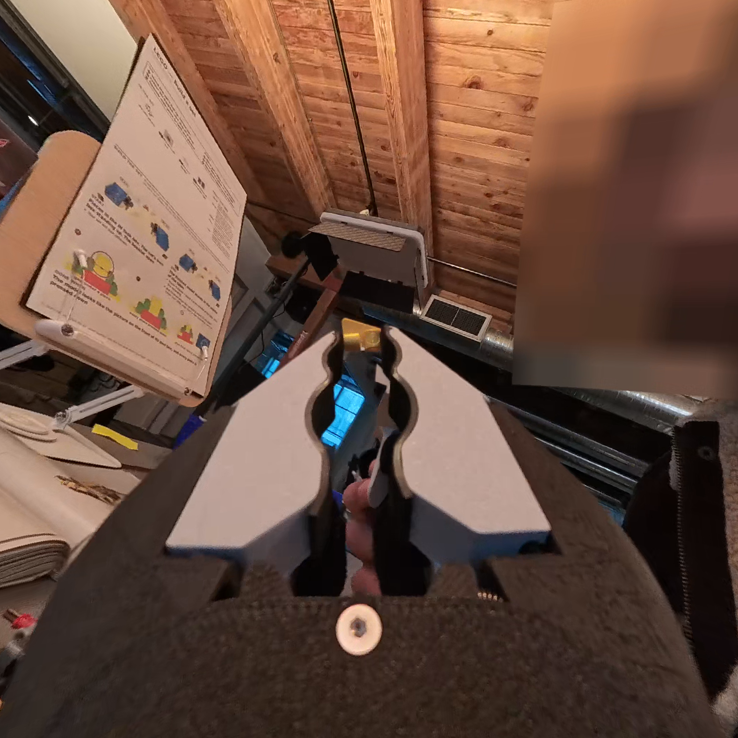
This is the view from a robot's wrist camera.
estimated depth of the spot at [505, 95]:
8 feet.
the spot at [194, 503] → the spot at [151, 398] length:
18 feet.
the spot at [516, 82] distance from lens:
8 feet.
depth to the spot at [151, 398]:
16 feet.
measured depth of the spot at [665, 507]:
1 foot.
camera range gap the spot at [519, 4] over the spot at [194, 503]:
7 feet.
